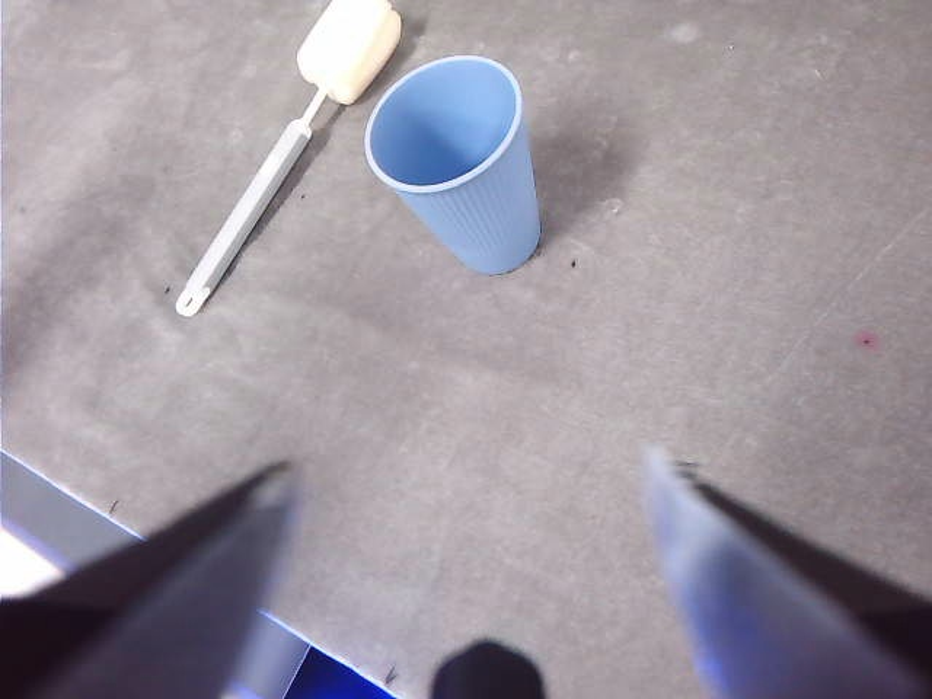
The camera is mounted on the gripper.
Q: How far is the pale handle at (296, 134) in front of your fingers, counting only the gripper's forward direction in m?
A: Approximately 0.405 m
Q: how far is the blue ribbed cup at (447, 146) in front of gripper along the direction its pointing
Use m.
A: Approximately 0.287 m
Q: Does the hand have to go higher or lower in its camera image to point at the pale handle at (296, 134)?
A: Up
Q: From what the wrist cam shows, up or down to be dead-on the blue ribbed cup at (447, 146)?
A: Up
